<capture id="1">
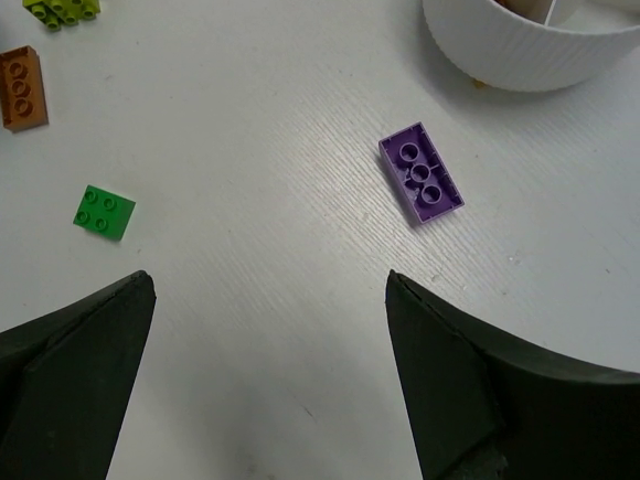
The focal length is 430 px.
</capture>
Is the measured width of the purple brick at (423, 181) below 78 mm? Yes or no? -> Yes
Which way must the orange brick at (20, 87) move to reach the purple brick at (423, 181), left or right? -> right
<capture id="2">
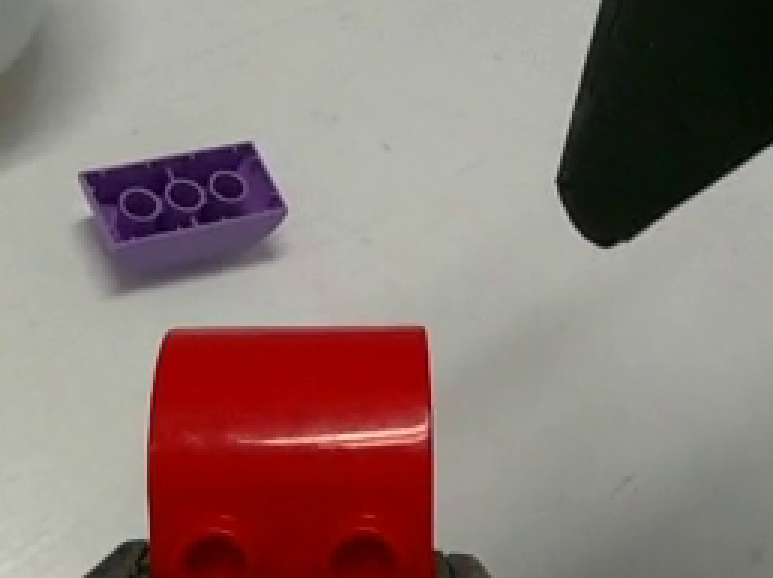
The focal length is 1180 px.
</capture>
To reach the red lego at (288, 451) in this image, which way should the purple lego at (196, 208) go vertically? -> down
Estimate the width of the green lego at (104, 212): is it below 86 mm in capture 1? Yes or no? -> Yes
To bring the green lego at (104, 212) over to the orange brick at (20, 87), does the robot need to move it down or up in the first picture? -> up
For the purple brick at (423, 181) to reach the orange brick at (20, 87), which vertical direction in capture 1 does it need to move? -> up
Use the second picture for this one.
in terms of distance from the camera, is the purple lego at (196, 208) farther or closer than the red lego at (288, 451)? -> farther
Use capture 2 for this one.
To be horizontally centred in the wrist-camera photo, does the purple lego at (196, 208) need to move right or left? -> right
